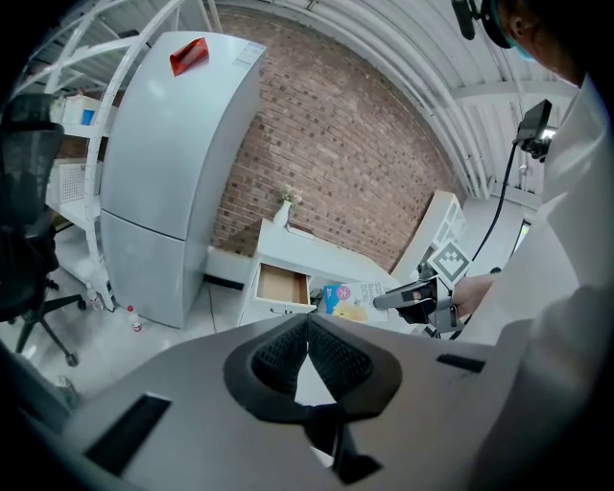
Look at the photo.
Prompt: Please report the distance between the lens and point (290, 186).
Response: around 1.097 m

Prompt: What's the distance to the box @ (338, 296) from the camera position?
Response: around 0.305 m

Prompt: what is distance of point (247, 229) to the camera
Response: around 1.224 m

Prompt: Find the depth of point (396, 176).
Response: around 1.426 m

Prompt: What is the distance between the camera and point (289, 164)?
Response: around 1.106 m

